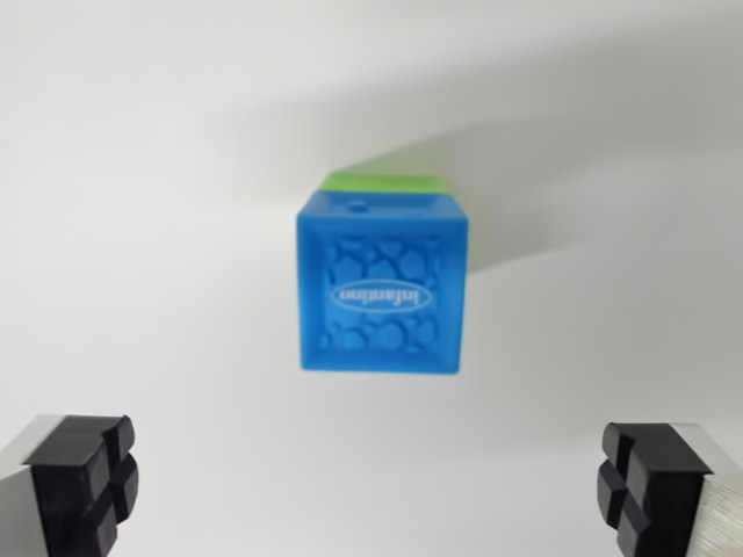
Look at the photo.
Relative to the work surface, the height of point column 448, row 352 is 10.8cm.
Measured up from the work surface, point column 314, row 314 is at 10.8cm.
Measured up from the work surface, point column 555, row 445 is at 0.0cm.
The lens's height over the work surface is 28.6cm.
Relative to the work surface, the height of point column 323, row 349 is 10.8cm.
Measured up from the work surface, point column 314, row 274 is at 10.8cm.
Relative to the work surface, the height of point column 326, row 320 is 10.7cm.
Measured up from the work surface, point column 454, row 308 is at 10.7cm.
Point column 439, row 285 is 10.7cm above the work surface.
